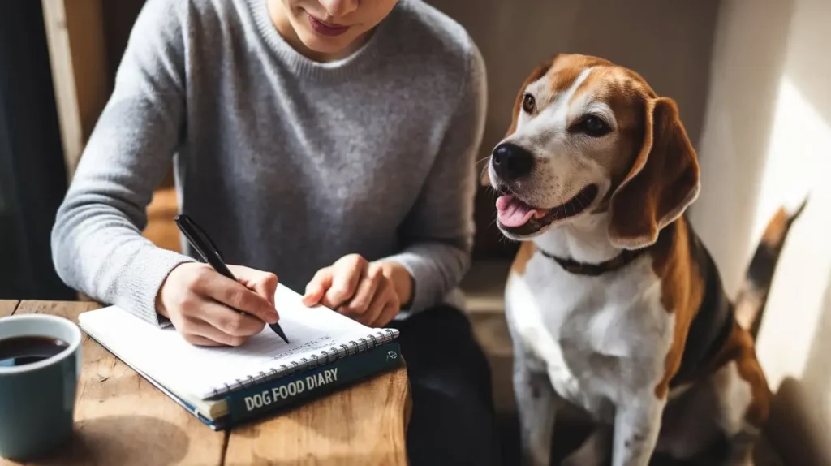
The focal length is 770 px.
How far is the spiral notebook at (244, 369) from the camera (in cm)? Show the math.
Opposite edges: (127, 365), (398, 331)
Real size: about 26.2 cm
Size in pixels = sqrt((398 - 127)^2 + (365 - 331)^2) = 273 px
Depth = focal length * real size / size in pixels = 770 * 26.2 / 273 = 73.9 cm
